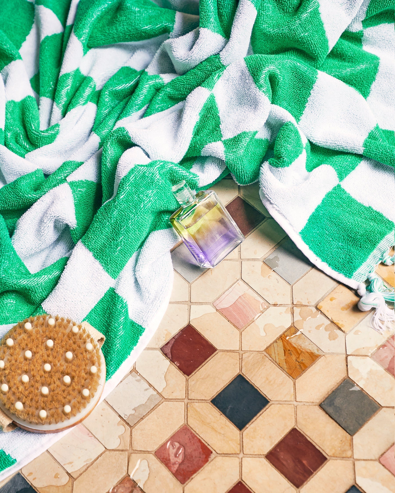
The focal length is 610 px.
**Please report the distance between the lens and the gray diamond tile located at (349, 406).
1) 9 inches 2) 27 inches 3) 13 inches 4) 18 inches**
2)

**Please report the distance between the lens and the beige tile located at (76, 450).
1) 6 inches 2) 26 inches 3) 13 inches 4) 54 inches**
2)

**Please report the distance between the lens and the red diamond tile located at (295, 457).
1) 17 inches 2) 26 inches 3) 40 inches 4) 12 inches**
2)

**Please report the distance between the lens and the glass perfume bottle located at (204, 225).
1) 28 inches 2) 13 inches**
1)

**Please report the distance between the lens and the spot at (85, 336).
1) 25 inches 2) 6 inches 3) 12 inches**
1)

